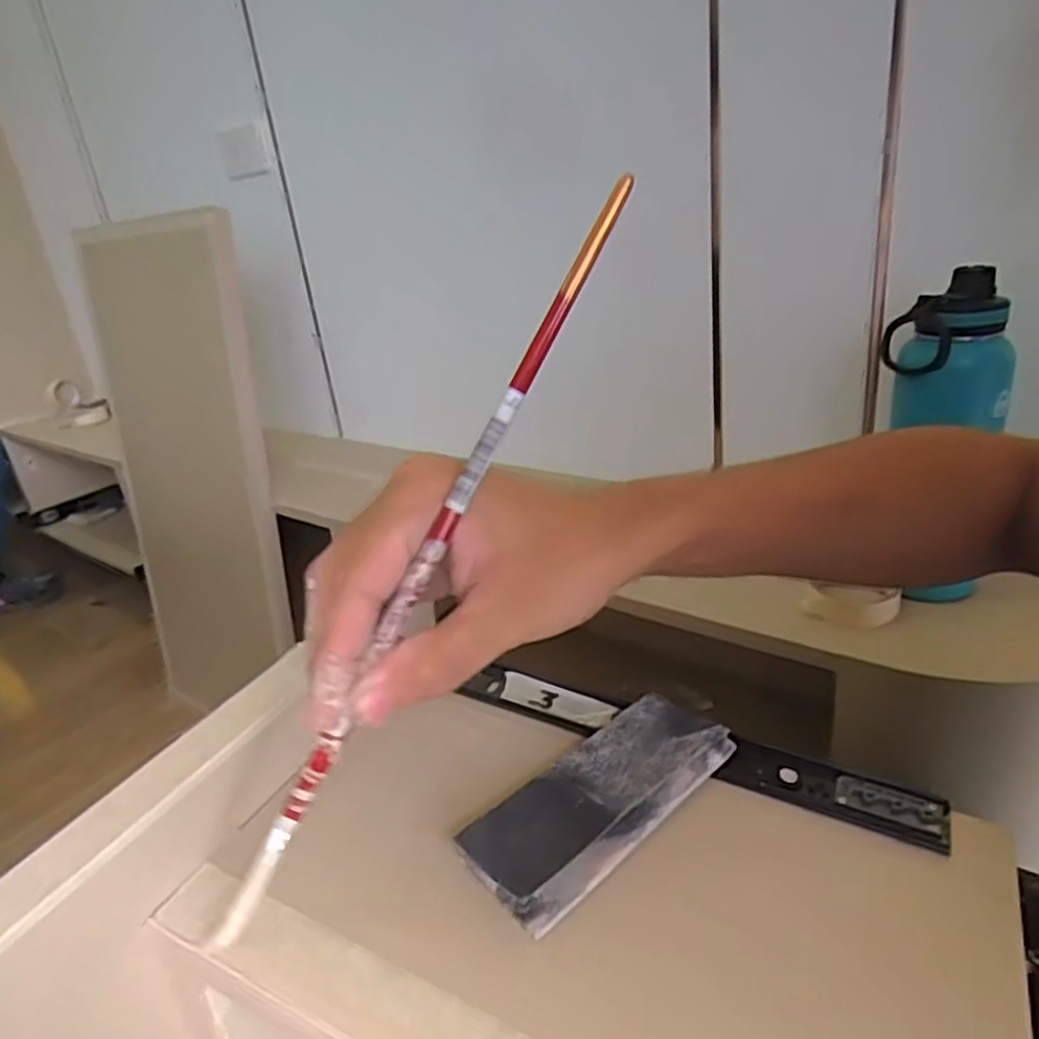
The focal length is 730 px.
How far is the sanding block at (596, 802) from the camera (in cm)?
28.8
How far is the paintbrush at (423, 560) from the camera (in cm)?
24.6
